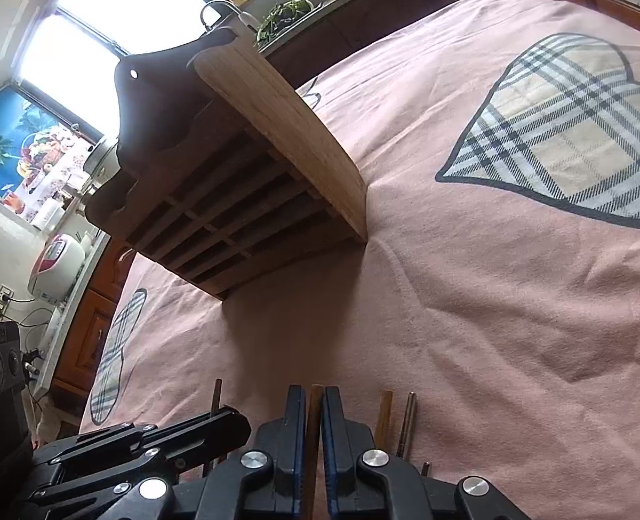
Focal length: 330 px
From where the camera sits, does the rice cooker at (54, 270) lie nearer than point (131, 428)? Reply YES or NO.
NO
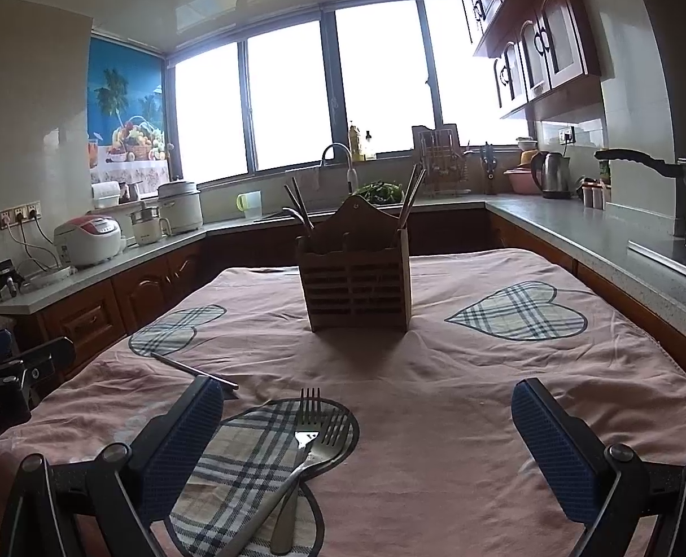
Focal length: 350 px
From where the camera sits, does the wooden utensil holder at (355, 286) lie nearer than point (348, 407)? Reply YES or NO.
NO
